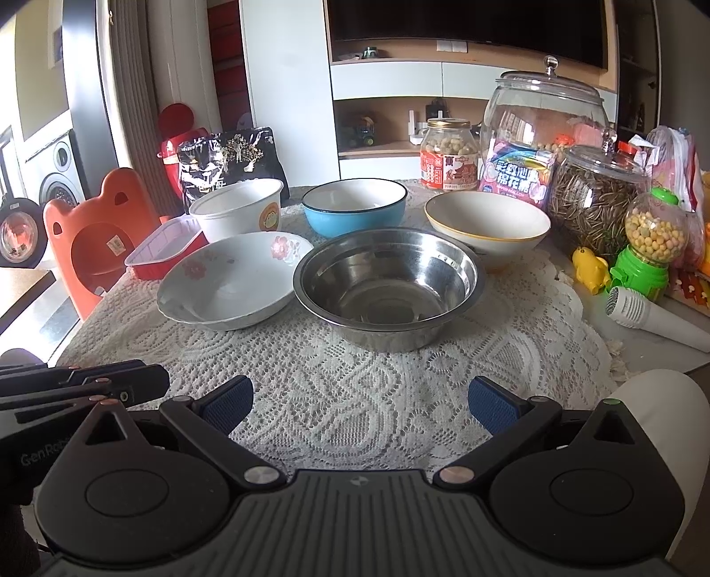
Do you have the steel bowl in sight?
yes

